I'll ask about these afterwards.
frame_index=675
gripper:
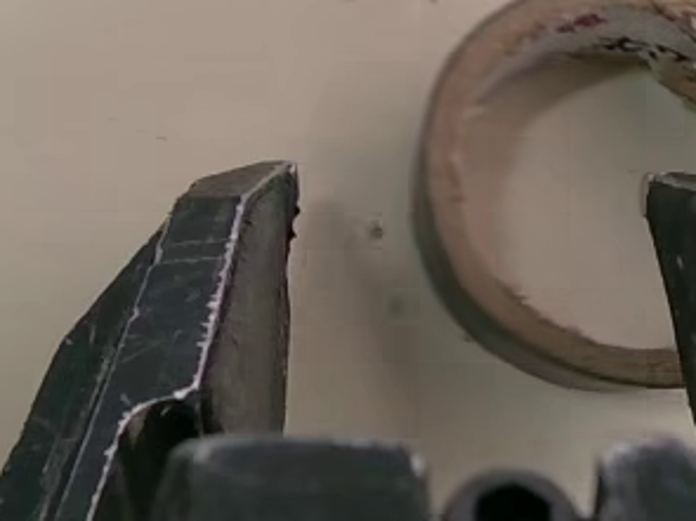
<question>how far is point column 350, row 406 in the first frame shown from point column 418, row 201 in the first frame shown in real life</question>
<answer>2.6 cm</answer>
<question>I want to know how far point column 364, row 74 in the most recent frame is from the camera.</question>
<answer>12.3 cm</answer>
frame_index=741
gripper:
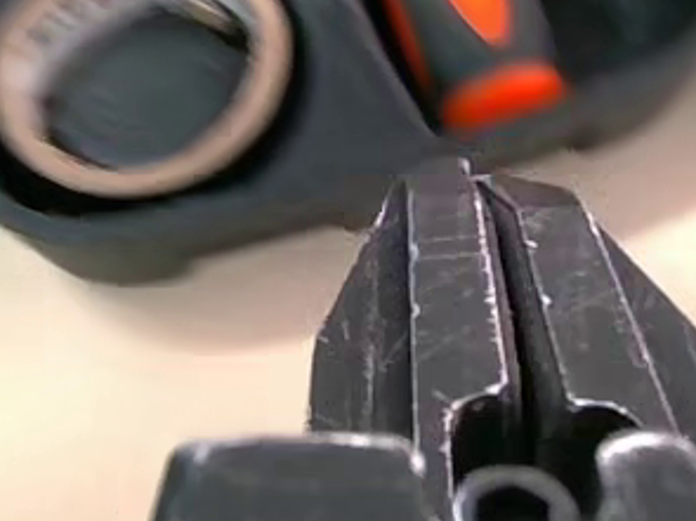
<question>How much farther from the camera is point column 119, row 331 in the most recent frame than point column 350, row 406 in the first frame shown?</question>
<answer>5.6 cm</answer>
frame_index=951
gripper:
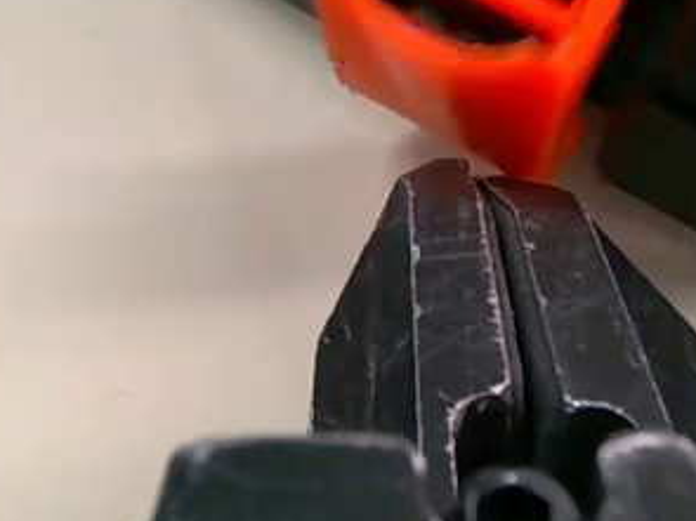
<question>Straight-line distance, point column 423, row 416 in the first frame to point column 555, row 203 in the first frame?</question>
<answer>3.1 cm</answer>
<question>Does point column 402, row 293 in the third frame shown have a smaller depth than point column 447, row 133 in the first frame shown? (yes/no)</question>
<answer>Yes</answer>
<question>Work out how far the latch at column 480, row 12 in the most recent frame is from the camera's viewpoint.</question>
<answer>8.8 cm</answer>
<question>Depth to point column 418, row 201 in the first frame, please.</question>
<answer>11.7 cm</answer>
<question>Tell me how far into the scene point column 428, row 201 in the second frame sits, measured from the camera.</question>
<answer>8.2 cm</answer>
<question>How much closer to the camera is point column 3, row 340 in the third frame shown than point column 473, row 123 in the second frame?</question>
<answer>3.8 cm</answer>
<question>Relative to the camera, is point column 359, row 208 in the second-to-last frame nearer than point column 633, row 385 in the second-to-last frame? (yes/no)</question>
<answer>No</answer>
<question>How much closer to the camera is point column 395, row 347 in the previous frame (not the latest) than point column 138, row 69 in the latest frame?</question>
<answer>5.8 cm</answer>
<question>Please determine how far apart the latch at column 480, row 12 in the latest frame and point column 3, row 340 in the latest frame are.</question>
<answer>6.9 cm</answer>
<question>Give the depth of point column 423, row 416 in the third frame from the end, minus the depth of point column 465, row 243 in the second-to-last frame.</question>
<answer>3.7 cm</answer>
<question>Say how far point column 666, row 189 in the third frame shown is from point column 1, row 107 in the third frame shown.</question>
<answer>8.6 cm</answer>
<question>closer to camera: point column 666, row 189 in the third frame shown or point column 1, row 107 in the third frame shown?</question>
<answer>Point column 666, row 189 in the third frame shown</answer>
